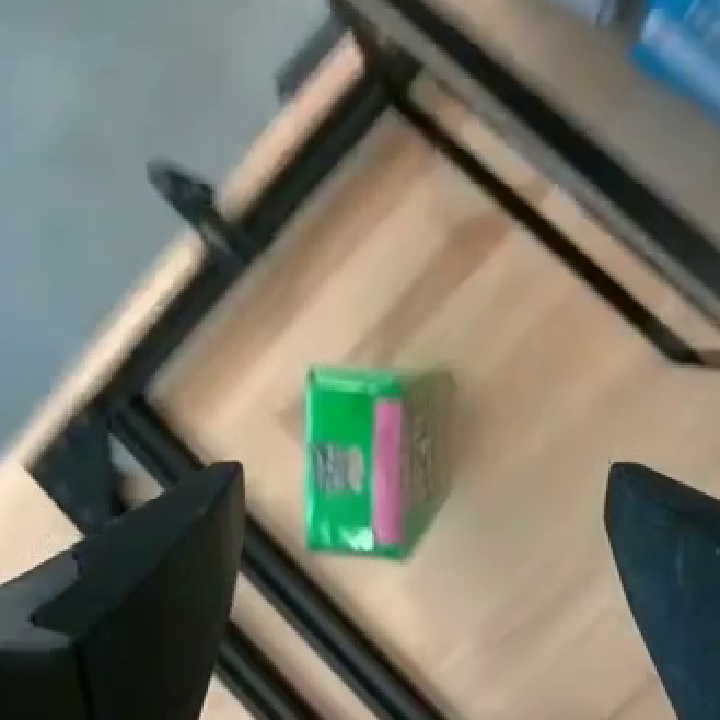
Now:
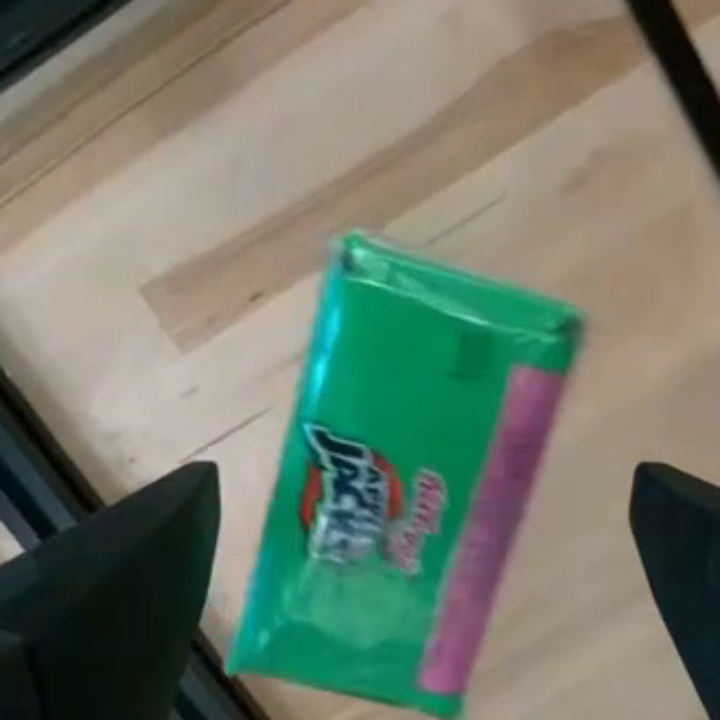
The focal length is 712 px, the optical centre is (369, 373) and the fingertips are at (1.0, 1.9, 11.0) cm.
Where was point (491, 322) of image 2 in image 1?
[362, 387]
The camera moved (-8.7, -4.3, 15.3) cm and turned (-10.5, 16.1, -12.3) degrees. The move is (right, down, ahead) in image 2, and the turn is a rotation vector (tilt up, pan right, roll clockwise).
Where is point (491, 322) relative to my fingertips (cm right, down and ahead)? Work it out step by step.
Match in image 1: (362, 387)
Lens distortion: small
Without the rotation = (362, 387) rotated by (10.5, -16.1, 12.3) degrees = (167, 229)
Disparity in x = 167 - 491 = -324 px
Pixels from centre = 167 - 369 = -202 px
Depth = (focal length * move right - pixels from centre * move ahead) / disparity = (712 * (-8.7) - (-202) * 15.3) / (-324) = (-6194.4 - (-3090.6)) / (-324) = -3103.8 / (-324) = 9.6 cm
Right of the camera = (x - centre x) * depth / focal length = (491 - 369) * 9.6 / 712 = 1.6 cm
Down from the camera = (y - centre y) * depth / focal length = (322 - 373) * 9.6 / 712 = -0.7 cm
From the fingertips = (right, down, depth) - fingertips = (1.6, -0.7, 9.6) - (1.0, 1.9, 11.0) = (0.6, -2.6, -1.4) cm
Between the fingers? no
